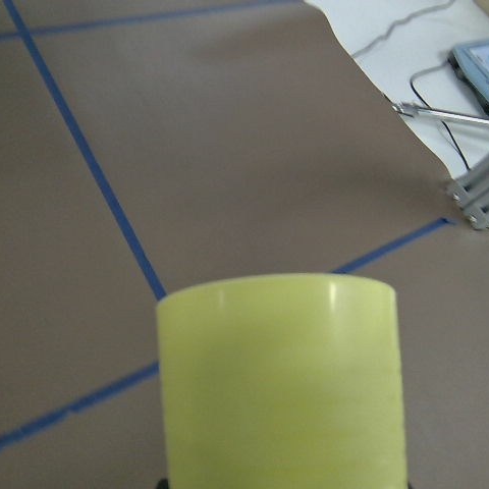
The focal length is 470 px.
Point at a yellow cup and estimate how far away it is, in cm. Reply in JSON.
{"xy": [280, 377], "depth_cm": 11.2}
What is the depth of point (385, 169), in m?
0.571
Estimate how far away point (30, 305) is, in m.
0.379
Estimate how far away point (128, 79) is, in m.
0.526
